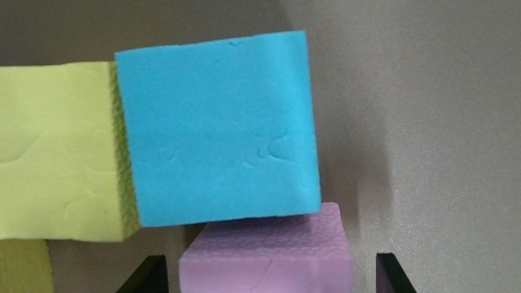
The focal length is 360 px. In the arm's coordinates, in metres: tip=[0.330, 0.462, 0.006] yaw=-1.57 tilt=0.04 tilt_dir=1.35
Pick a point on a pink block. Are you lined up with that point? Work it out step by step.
Pink block: pixel (267, 284)
Spot straight below the gripper: (272, 258)
Gap right in the picture ~ 0.003 m
Gap up in the picture ~ 0.014 m, ignoring height (the point only appears below the landing spot because of the viewpoint)
Picture right, in the arm's axes = (cos(yaw), sin(yaw)) = (cos(-1.57), sin(-1.57)) = (0.001, -1.000)
Picture up, in the arm's axes = (-sin(yaw), cos(yaw)) = (1.000, 0.001)
Move = gap right * picture right + gap up * picture up = 0.003 * (0.001, -1.000) + 0.014 * (1.000, 0.001) = (0.014, -0.003) m
New position = tip + move = (0.330, 0.462) + (0.014, -0.003) = (0.344, 0.459) m
Length of the move = sqrt(0.014**2 + (-0.003)**2) = 0.014 m
Lined up (within 0.02 m)? 0.014 < 0.02, so yes
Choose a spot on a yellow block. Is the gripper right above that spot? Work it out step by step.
Yellow block: pixel (55, 150)
Spot straight below the gripper: (272, 258)
Gap right in the picture ~ -0.064 m
Gap up in the picture ~ 0.059 m
Picture right, in the arm's axes = (cos(yaw), sin(yaw)) = (cos(-1.57), sin(-1.57)) = (0.001, -1.000)
Picture up, in the arm's axes = (-sin(yaw), cos(yaw)) = (1.000, 0.001)
Move = gap right * picture right + gap up * picture up = -0.064 * (0.001, -1.000) + 0.059 * (1.000, 0.001) = (0.059, 0.064) m
New position = tip + move = (0.330, 0.462) + (0.059, 0.064) = (0.389, 0.526) m
Length of the move = sqrt(0.059**2 + 0.064**2) = 0.087 m
Lined up (within 0.02 m)? 0.087 >= 0.02, so no
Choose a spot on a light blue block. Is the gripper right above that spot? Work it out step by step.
Light blue block: pixel (216, 128)
Spot straight below the gripper: (272, 258)
Gap right in the picture ~ -0.012 m
Gap up in the picture ~ 0.066 m
Picture right, in the arm's axes = (cos(yaw), sin(yaw)) = (cos(-1.57), sin(-1.57)) = (0.001, -1.000)
Picture up, in the arm's axes = (-sin(yaw), cos(yaw)) = (1.000, 0.001)
Move = gap right * picture right + gap up * picture up = -0.012 * (0.001, -1.000) + 0.066 * (1.000, 0.001) = (0.066, 0.012) m
New position = tip + move = (0.330, 0.462) + (0.066, 0.012) = (0.396, 0.474) m
Length of the move = sqrt(0.066**2 + 0.012**2) = 0.067 m
Lined up (within 0.02 m)? 0.067 >= 0.02, so no
